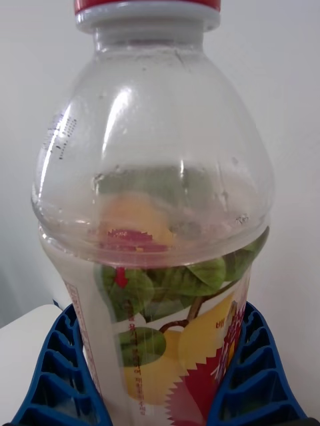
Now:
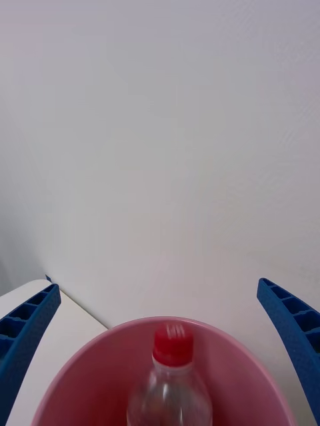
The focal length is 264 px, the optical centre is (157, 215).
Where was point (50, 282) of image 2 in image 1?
[57, 307]
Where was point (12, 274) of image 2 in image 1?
[20, 298]
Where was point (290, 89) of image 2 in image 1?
[279, 132]
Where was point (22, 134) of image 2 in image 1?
[29, 166]
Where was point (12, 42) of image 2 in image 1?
[19, 83]
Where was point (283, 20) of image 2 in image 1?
[267, 72]
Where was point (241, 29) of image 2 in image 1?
[231, 79]
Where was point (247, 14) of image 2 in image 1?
[234, 66]
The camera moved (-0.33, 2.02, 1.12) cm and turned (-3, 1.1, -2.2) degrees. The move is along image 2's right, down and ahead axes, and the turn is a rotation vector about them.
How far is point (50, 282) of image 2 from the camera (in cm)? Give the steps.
Match in image 1: (57, 307)
Lens distortion: small
With the camera's turn undone = (57, 307) rotated by (3, -1.1, 2.2) degrees = (50, 288)
Disparity in y = 288 − 282 = 6 px, too small to triangulate
Depth by eye ≈ 64.2 cm
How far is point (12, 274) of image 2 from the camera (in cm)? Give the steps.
Match in image 1: (20, 298)
Lens distortion: small
With the camera's turn undone = (20, 298) rotated by (3, -1.1, 2.2) degrees = (13, 278)
Disparity in y = 278 − 274 = 4 px, too small to triangulate
Depth by eye ≈ 88.8 cm
